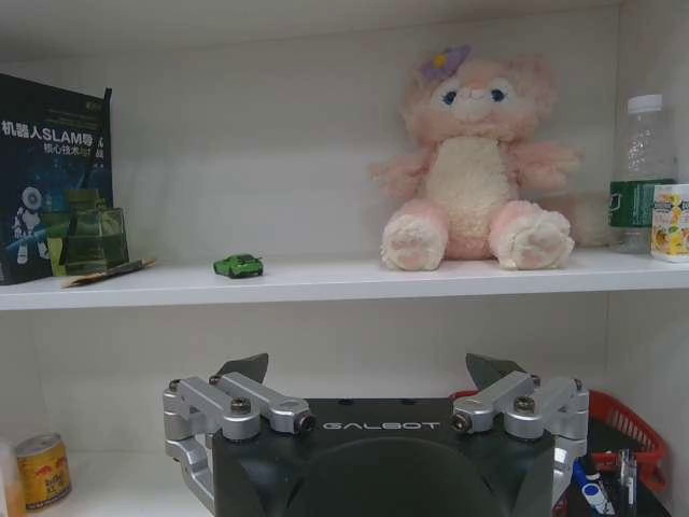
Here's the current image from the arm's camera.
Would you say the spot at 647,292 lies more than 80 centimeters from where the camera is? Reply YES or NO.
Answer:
NO
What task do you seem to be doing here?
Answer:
Possibly picking items from a shelf.
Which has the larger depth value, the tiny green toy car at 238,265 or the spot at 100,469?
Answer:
the spot at 100,469
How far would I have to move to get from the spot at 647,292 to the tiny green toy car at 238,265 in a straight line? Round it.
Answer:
approx. 52 centimeters
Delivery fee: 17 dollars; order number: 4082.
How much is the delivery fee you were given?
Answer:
17 dollars.
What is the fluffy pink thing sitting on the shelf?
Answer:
A stuffed toy animal.
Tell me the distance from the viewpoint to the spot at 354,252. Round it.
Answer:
approx. 65 centimeters
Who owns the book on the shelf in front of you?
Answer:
Can't tell from the photo.
